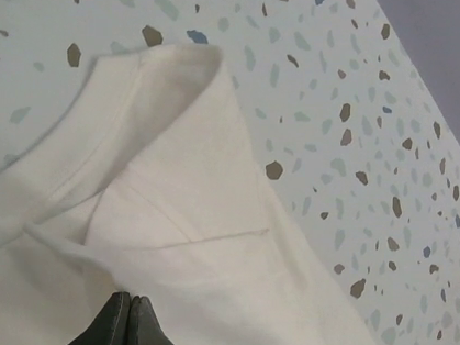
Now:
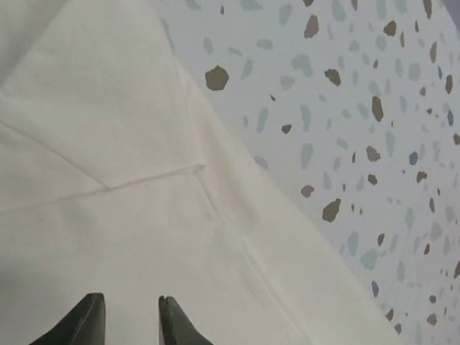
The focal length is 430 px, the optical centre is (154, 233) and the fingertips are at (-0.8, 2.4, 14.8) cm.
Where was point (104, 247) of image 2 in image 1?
[191, 285]
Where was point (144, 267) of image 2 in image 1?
[218, 306]
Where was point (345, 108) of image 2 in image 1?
[370, 204]
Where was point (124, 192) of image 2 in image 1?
[208, 245]
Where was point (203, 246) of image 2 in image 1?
[265, 292]
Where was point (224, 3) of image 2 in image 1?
[282, 115]
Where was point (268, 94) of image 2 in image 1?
[312, 186]
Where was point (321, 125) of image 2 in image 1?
[351, 216]
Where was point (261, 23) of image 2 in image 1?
[309, 132]
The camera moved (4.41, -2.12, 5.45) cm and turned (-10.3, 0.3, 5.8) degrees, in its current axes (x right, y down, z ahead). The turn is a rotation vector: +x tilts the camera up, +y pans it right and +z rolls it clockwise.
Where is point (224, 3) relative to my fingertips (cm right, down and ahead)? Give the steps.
In image 1: (282, 115)
Lens distortion: small
With the camera's turn undone = (282, 115) rotated by (10.3, -0.3, -5.8) degrees = (271, 13)
Shift in x = 271 - 224 = 47 px
Pixels from centre = 271 - 154 = 117 px
Depth = (focal length * move right - pixels from centre * move ahead) / shift = (430 * 4.41 - 117 * 5.45) / 47 = (1896.3 - 637.65) / 47 = 1258.65 / 47 = 26.8 cm
Right of the camera: about 4.4 cm
Down from the camera: about -14.5 cm
From the fingertips = (right, down, depth) - fingertips = (4.4, -14.5, 26.8) - (-0.8, 2.4, 14.8) = (5.2, -16.9, 12.0) cm
Between the fingers? no
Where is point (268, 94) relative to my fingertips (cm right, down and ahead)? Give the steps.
In image 1: (312, 186)
Lens distortion: small
With the camera's turn undone = (312, 186) rotated by (10.3, -0.3, -5.8) degrees = (306, 89)
Shift in x = 306 - 268 = 38 px
Pixels from centre = 306 - 154 = 152 px
Depth = (focal length * move right - pixels from centre * move ahead) / shift = (430 * 4.41 - 152 * 5.45) / 38 = (1896.3 - 828.4) / 38 = 1067.9 / 38 = 28.1 cm
Right of the camera = (x - centre x) * depth / focal length = (268 - 154) * 28.1 / 430 = 7.4 cm
Down from the camera = (y - centre y) * depth / focal length = (94 - 233) * 28.1 / 430 = -9.1 cm
From the fingertips = (right, down, depth) - fingertips = (7.4, -9.1, 28.1) - (-0.8, 2.4, 14.8) = (8.2, -11.5, 13.3) cm
Between the fingers? no
